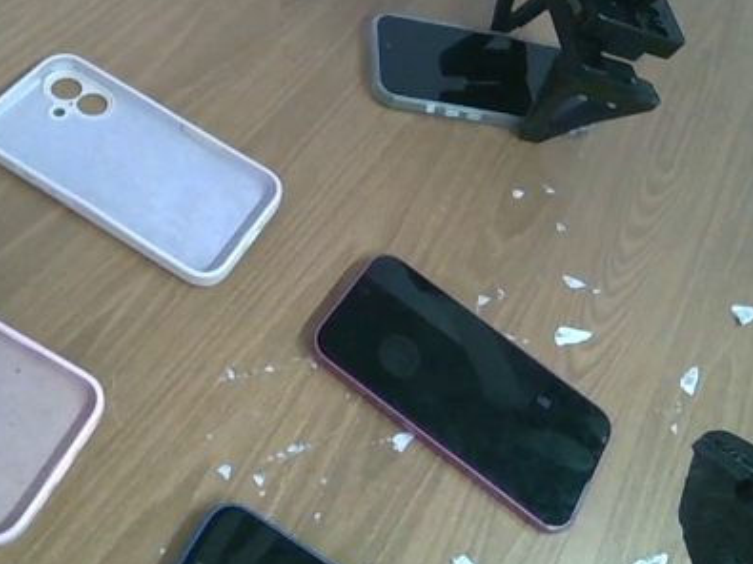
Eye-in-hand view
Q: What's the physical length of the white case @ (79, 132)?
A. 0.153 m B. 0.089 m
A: A
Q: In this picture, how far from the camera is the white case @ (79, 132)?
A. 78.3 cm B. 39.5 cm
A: B
